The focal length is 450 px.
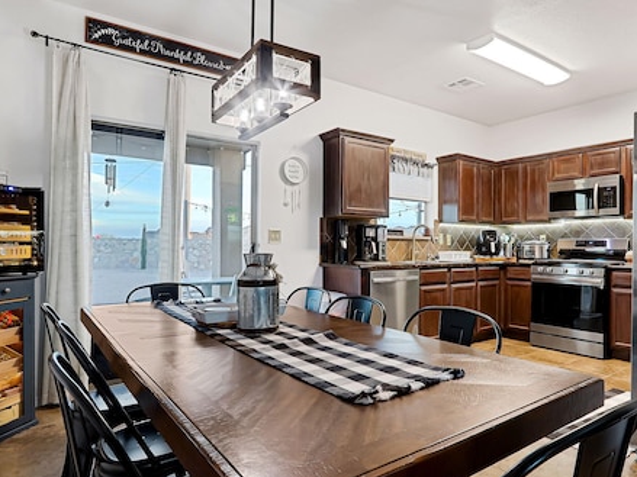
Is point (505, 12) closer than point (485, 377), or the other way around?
point (485, 377)

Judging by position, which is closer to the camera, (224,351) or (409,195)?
(224,351)

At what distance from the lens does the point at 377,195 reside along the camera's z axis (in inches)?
180

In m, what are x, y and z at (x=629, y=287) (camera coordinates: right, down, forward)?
(3.00, 0.48, 4.03)

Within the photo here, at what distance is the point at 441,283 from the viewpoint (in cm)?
469

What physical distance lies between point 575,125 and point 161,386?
5.62 meters

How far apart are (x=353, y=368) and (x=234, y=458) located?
565mm

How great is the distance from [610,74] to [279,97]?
3.83 meters

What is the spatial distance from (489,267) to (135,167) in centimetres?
388

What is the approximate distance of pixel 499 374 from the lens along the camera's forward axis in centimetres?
120

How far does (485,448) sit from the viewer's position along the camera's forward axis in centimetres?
83

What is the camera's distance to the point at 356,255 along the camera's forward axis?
4619 mm

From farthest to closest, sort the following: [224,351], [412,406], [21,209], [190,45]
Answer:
[190,45] → [21,209] → [224,351] → [412,406]

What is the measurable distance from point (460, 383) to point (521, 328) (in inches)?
173

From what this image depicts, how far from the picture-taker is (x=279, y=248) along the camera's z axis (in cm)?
433

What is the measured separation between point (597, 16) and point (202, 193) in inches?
139

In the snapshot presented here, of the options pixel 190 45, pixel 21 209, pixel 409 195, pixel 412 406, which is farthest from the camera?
pixel 409 195

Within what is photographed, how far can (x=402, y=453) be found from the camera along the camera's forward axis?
0.75 metres

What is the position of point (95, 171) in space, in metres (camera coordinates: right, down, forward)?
(-1.78, -0.53, 3.80)

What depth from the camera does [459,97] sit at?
5.06 m

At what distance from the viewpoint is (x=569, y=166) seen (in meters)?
4.98

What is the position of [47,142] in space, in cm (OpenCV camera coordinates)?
(-188, -66, 333)

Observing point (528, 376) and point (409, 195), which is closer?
point (528, 376)
